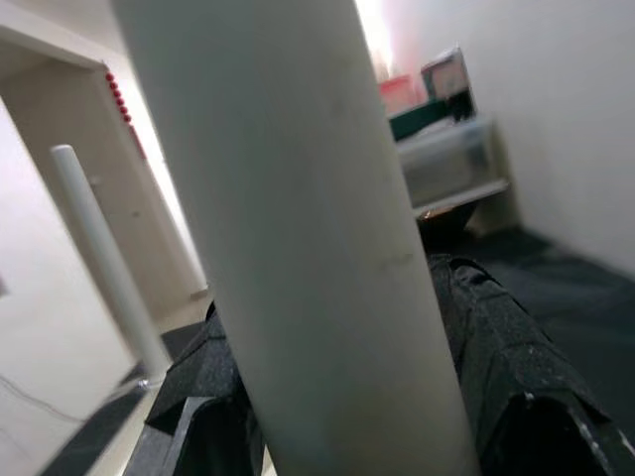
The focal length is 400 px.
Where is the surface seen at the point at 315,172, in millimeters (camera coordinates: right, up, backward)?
(0, 9, -58)

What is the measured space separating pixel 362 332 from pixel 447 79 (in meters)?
0.902

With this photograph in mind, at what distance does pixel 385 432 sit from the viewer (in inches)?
2.31

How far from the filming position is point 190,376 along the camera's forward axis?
0.207 ft

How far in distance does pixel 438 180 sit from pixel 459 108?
160 millimetres

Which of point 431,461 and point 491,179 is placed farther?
point 491,179

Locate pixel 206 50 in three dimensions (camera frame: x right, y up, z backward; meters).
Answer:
(-0.017, 0.028, -0.062)

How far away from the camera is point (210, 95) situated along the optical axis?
6.2 centimetres

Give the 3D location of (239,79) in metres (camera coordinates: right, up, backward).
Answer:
(-0.012, 0.024, -0.061)

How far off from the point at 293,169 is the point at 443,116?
3.151 ft

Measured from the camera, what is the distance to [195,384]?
6.1 centimetres

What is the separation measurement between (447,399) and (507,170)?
0.798 m

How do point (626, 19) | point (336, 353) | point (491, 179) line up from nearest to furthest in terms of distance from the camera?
point (336, 353) → point (626, 19) → point (491, 179)

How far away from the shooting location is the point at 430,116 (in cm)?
94.6

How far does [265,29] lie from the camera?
0.201ft

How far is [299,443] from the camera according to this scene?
0.061m

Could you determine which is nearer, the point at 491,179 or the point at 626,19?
the point at 626,19

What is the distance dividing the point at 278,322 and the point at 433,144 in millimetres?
881

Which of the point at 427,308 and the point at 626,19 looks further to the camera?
the point at 626,19

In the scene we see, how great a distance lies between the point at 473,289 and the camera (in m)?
0.074

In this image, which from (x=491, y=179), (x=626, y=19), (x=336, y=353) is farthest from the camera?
(x=491, y=179)

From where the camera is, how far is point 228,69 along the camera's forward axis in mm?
61
